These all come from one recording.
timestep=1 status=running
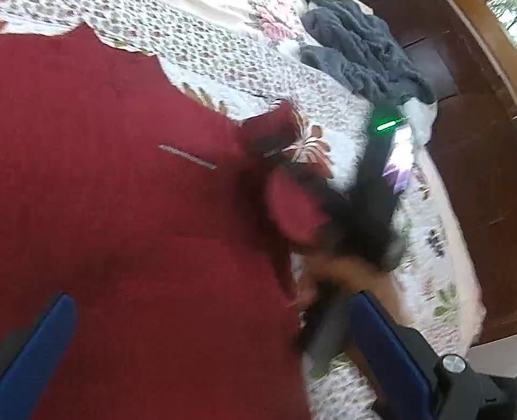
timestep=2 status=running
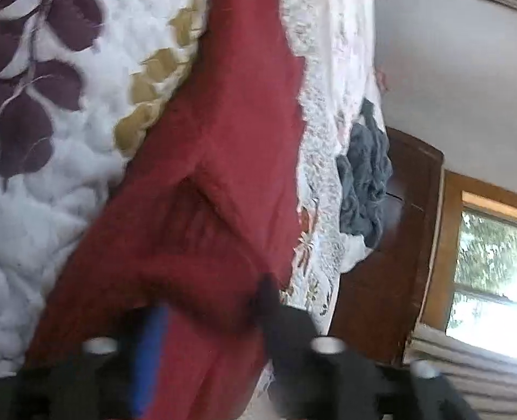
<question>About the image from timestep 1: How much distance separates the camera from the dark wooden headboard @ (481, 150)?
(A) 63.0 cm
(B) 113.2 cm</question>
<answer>B</answer>
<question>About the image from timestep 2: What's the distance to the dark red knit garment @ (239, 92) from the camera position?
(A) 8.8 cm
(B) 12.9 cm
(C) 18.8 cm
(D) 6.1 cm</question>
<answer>C</answer>
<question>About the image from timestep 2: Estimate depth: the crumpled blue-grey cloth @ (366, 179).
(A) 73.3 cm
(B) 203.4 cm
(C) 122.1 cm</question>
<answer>C</answer>
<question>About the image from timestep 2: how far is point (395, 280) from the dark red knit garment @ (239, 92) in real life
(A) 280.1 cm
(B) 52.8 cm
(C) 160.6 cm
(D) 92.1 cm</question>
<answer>C</answer>
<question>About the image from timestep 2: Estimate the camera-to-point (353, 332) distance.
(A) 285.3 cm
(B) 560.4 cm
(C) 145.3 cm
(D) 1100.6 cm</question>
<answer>C</answer>
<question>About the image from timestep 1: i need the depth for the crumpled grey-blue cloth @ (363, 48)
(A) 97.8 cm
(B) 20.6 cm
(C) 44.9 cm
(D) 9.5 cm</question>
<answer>A</answer>
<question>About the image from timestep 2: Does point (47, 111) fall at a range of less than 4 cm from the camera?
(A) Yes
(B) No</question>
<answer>B</answer>
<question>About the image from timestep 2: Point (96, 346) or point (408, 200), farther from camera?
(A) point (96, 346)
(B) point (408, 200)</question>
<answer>B</answer>
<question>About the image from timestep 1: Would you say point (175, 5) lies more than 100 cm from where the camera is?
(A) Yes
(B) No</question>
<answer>B</answer>
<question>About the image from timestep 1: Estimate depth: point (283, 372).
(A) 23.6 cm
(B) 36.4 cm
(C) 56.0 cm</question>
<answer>B</answer>
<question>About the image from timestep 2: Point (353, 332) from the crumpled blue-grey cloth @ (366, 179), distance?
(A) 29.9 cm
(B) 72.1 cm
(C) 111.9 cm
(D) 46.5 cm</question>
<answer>B</answer>
